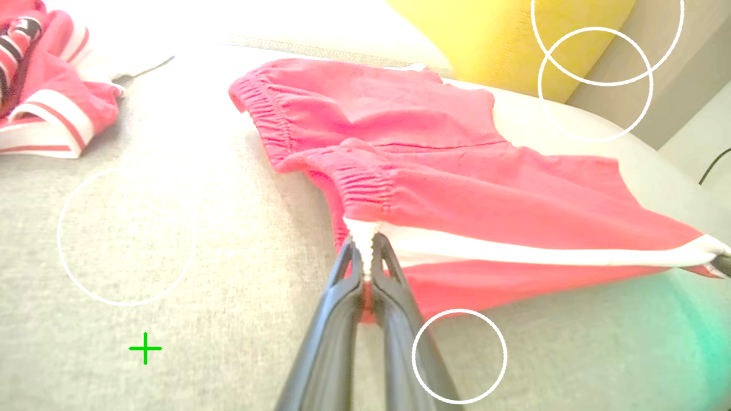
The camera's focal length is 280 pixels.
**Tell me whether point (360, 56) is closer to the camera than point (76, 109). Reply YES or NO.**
NO

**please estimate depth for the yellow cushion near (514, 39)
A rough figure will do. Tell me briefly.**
It's 59 cm away.

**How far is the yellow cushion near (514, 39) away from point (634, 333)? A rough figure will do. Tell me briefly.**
~63 cm

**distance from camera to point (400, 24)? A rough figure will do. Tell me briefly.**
About 73 cm.

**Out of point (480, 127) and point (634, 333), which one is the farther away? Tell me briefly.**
Looks like point (480, 127).

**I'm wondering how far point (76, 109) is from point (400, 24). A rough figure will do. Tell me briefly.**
Approximately 79 cm.

